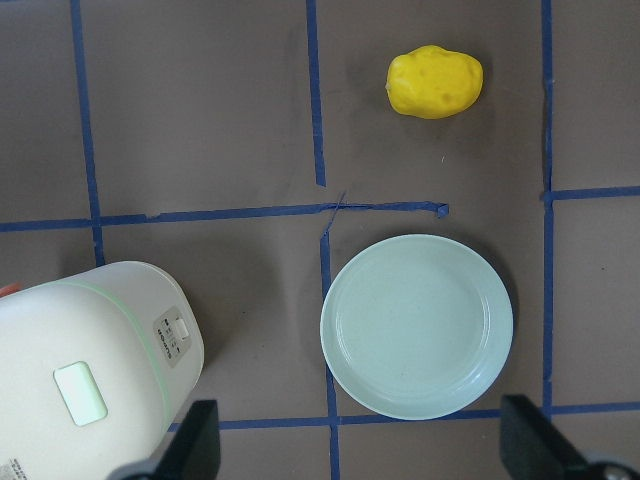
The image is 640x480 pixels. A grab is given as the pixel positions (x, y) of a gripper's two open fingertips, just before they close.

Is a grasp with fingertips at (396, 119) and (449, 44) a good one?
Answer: Yes

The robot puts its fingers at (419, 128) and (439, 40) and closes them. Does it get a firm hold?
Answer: Yes

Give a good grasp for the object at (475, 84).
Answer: [[420, 128], [442, 41]]

